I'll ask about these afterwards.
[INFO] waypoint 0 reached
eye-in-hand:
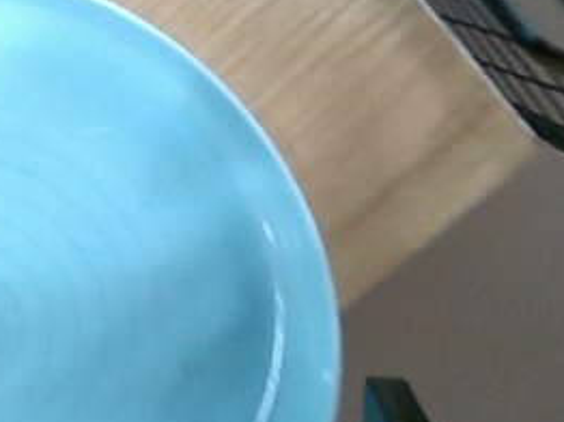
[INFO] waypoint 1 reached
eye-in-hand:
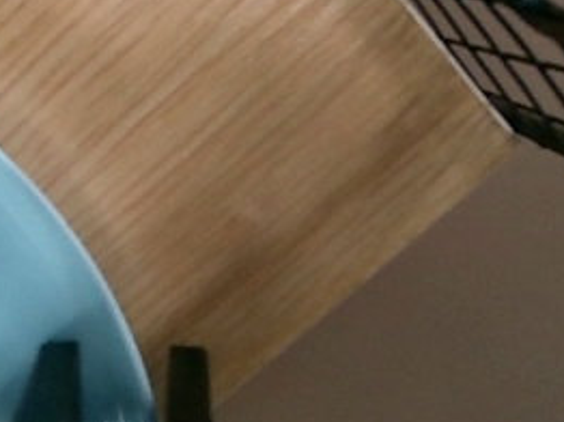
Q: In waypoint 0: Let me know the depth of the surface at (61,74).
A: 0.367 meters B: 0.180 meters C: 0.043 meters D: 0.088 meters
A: B
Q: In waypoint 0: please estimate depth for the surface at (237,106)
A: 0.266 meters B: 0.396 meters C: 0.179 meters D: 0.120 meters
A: C
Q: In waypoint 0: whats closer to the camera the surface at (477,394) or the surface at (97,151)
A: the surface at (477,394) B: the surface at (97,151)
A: B
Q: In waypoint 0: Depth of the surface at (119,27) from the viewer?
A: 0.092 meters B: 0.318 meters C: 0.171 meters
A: C
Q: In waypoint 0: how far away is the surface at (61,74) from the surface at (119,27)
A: 0.019 meters
